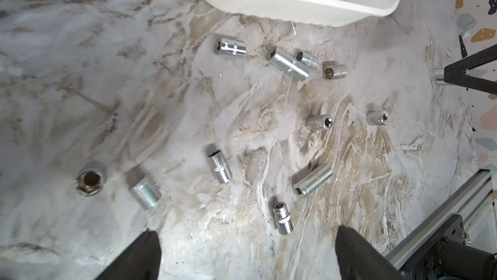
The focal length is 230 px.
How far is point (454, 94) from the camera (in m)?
0.47
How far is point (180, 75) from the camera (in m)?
0.19
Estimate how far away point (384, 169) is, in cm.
33.3
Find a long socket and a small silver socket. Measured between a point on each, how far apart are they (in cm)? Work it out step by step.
Long socket: pixel (320, 175), depth ~ 24.7 cm
Small silver socket: pixel (320, 122), depth ~ 24.3 cm
Offset in the image plane ~ 5.4 cm
Depth offset = 24.7 - 24.3 = 0.4 cm
Total distance = sqrt(offset in the image plane**2 + depth offset**2) = sqrt(5.4**2 + 0.4**2) = 5.4 cm
